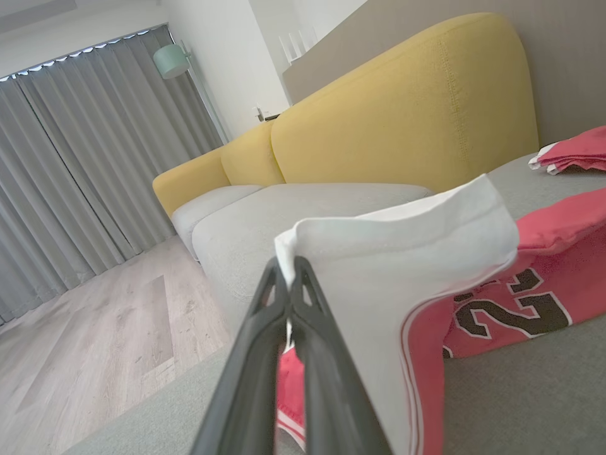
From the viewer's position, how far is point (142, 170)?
3.286 metres

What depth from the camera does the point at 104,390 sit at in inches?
42.69

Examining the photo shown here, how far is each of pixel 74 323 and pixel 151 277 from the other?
58.5 cm

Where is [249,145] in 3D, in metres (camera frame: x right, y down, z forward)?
(-0.335, -0.508, 1.923)

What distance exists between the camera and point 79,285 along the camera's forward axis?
118.89 inches

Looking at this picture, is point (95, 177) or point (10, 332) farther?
point (95, 177)

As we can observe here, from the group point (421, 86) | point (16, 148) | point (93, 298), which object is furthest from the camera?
point (16, 148)

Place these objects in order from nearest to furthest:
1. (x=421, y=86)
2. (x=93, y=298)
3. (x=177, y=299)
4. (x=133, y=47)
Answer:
(x=421, y=86)
(x=177, y=299)
(x=93, y=298)
(x=133, y=47)

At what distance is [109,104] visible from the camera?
121.51 inches

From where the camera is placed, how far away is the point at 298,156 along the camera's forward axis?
1449 mm

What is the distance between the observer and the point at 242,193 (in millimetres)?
1772

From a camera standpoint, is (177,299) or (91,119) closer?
(177,299)

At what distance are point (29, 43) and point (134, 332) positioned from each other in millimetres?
3073

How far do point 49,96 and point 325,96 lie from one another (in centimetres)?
317.8

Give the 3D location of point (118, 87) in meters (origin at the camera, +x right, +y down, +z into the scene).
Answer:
(-1.910, -1.454, 3.109)

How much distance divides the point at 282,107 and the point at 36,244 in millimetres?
2885

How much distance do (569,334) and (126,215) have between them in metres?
3.713

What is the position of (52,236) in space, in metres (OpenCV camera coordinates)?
(-2.564, 0.083, 2.975)

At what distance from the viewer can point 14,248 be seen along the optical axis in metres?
2.837

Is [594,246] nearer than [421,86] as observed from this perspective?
Yes

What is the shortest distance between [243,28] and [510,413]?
225.7 centimetres

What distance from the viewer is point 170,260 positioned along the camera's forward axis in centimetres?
252.4

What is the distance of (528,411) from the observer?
0.618ft
